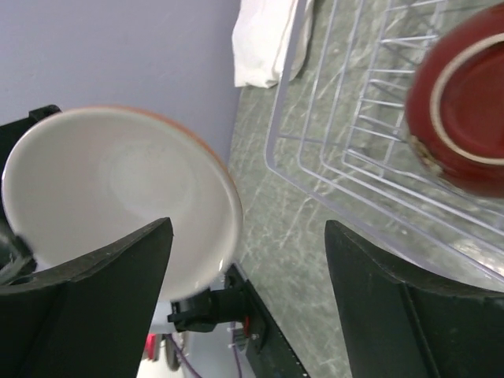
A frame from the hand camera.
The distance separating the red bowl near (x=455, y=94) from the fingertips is 12.0 cm.
